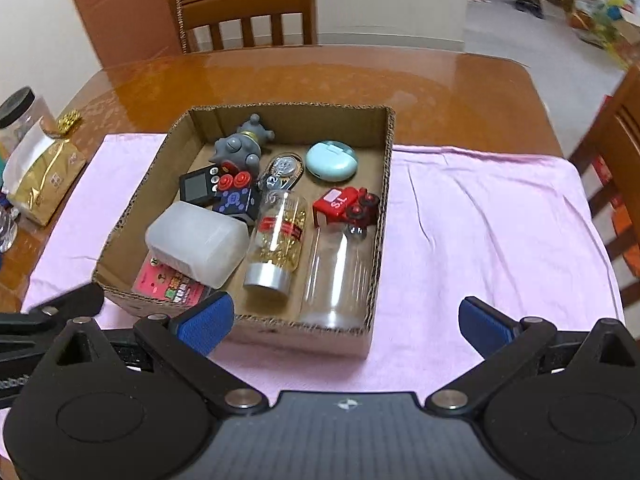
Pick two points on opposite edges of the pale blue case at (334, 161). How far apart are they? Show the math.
True size ≈ 5.8 cm
Opposite edges: (304, 161), (358, 161)
Size in the image = 358 - 304 = 54 px
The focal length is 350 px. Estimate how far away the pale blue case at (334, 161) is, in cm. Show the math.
Distance from the camera = focal length * true size / size in the image = 350 * 5.8 / 54 = 37.6 cm
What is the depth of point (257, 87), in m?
0.516
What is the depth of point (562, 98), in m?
1.691
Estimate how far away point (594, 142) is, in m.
0.451
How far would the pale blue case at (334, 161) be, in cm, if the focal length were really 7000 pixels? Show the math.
Distance from the camera = focal length * true size / size in the image = 7000 * 5.8 / 54 = 751.9 cm
